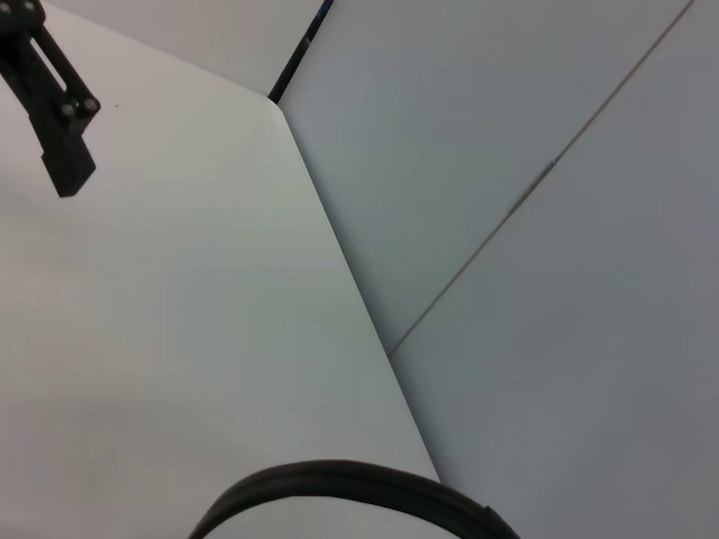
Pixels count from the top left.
**How far is the spot at pixel (x=239, y=60) from where the picture was taken?**
773 mm.

**How far is the spot at pixel (x=589, y=165) from where the picture was taken?**
448 mm.

**How far is the spot at pixel (x=612, y=446) from where the picture was taken?**
396 mm.

**How far is the spot at pixel (x=161, y=483) from where the picture was taken?**
356 mm.

**How far is the spot at pixel (x=633, y=375) from where the picture was taken?**
394 mm.

**How far is the spot at pixel (x=348, y=519) from where the picture was taken?**
398 mm.

**Are the camera and the spot at pixel (x=695, y=202) more than 200 mm apart? Write 1 for yes and 0 for no.**
1

